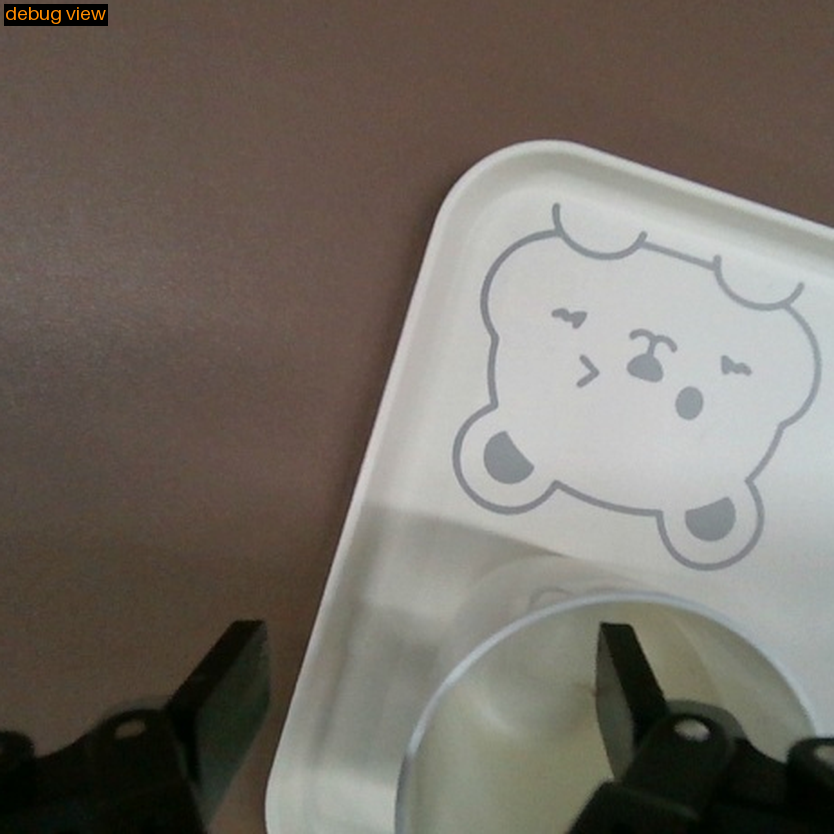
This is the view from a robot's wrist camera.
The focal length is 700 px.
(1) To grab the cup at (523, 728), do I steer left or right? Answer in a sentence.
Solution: The side of the gripper that the cup at (523, 728) is on is the right.
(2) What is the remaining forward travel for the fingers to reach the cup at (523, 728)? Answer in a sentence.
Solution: Only counting the approach direction, the cup at (523, 728) is forward of the fingertip plane by 28 mm.
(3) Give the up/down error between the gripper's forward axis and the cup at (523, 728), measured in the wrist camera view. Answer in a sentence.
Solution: For the arm to point straight at the cup at (523, 728), its up/down shift in the gripper's own frame is 30 mm down.
